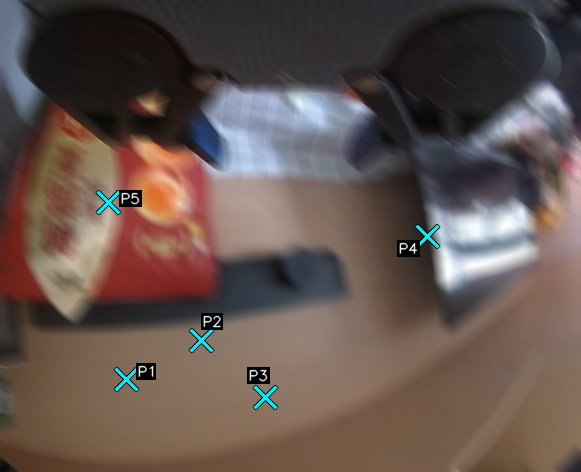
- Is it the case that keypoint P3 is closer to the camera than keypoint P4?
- Yes.
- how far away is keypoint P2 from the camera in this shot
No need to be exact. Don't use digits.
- Three hundred forty-seven millimetres.
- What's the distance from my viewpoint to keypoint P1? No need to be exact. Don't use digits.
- Two hundred eighty-two millimetres.
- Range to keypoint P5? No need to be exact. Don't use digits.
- Two hundred forty-eight millimetres.
